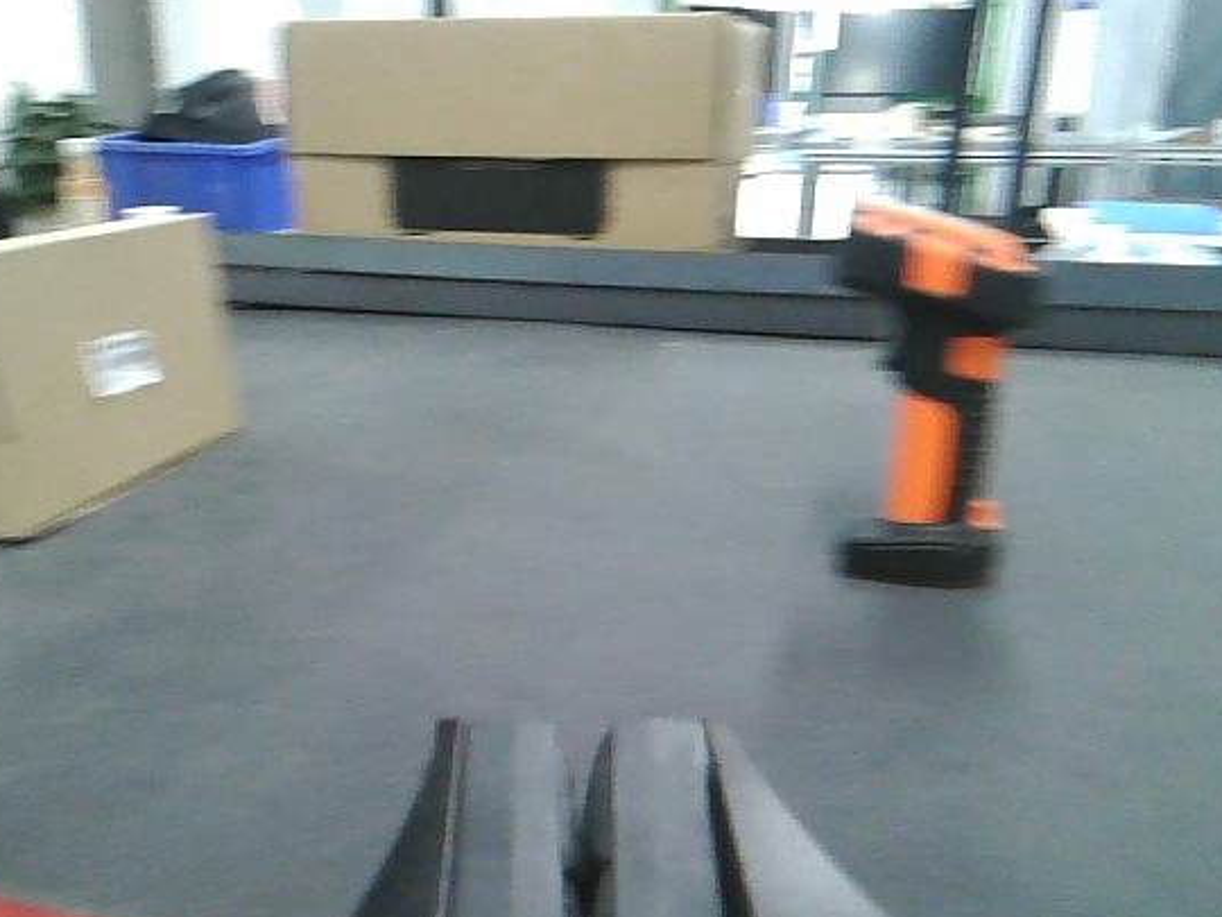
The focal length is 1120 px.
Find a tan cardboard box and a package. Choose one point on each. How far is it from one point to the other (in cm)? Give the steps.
Tan cardboard box: at (62, 365), depth ≈ 63.9 cm
Package: at (514, 127), depth ≈ 113.8 cm
Gap across the image ≈ 37.7 cm
Depth gap = 113.8 − 63.9 = 49.9 cm
Distance = √(gap across the image² + depth gap²) = √(37.7² + 49.9²) = 62.5 cm
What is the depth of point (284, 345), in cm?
108.5
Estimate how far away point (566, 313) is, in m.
1.164
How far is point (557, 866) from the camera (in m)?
0.090
